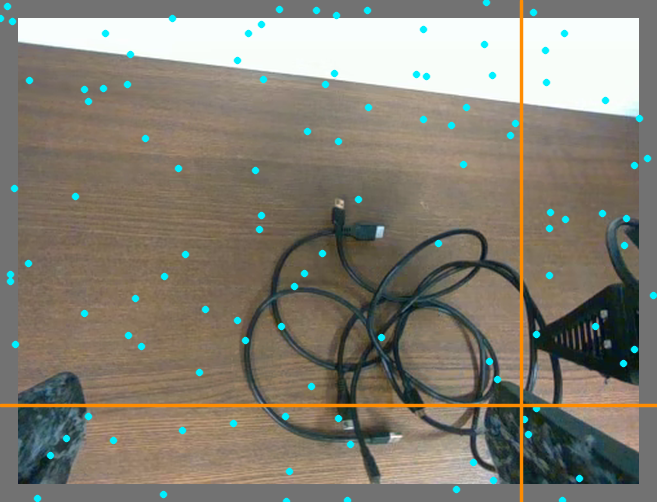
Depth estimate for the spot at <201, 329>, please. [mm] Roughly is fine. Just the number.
402
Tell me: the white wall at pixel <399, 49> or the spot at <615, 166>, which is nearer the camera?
white wall at pixel <399, 49>
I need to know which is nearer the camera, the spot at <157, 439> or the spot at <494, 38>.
spot at <157, 439>
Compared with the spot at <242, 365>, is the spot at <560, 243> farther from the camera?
yes
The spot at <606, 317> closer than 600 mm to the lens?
yes
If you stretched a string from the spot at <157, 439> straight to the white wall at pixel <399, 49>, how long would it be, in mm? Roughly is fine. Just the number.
537
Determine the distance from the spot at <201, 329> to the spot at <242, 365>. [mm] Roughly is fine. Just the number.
54
